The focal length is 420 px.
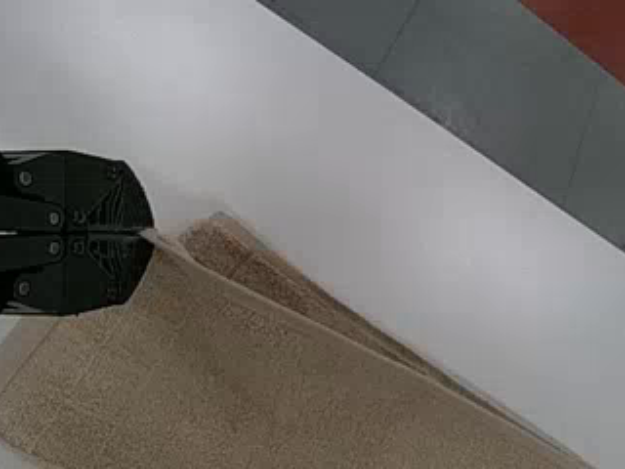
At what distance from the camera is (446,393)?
319mm

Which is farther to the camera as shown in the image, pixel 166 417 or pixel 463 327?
pixel 463 327

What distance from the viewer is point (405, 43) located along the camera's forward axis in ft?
4.899

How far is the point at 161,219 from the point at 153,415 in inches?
4.84

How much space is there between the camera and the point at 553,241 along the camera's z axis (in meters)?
0.394

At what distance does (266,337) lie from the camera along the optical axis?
0.282m

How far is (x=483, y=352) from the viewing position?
1.115ft

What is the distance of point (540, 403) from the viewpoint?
34.6cm

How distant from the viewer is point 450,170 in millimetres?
374

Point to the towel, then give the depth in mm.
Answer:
[243,382], 271 mm

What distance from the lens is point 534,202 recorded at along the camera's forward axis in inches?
15.63

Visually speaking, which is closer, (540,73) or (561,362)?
(561,362)

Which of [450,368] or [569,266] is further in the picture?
[569,266]

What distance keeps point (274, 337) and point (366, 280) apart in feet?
0.273

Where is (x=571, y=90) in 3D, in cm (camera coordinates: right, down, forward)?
(105.0, -58.4, 174.4)

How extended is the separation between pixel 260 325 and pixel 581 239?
0.317 m

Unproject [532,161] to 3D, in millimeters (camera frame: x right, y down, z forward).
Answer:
(799, -267, 1564)

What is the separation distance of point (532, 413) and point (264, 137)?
0.992ft
